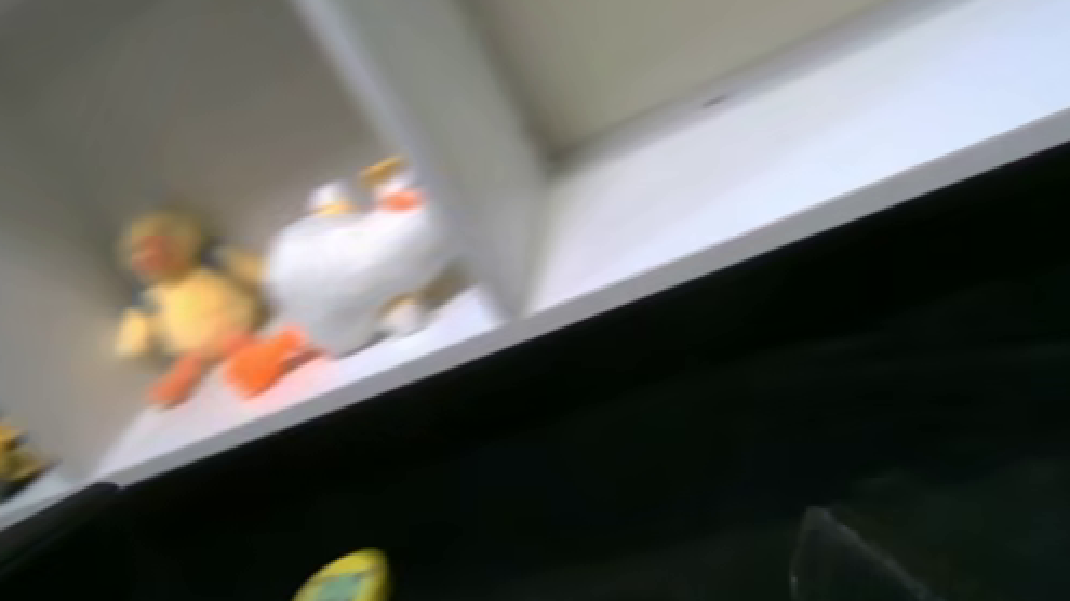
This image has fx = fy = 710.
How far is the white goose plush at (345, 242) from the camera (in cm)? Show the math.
Real size ≈ 8.6 cm
Edges: (324, 189), (382, 333)
Size in the image = √((382 − 324)² + (333 − 189)²) = 155 px
Distance from the camera = focal length × real size / size in the image = 710 × 8.6 / 155 = 39.4 cm
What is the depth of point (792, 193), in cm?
29.4
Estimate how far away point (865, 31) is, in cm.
38.9
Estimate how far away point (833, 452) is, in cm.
29.4
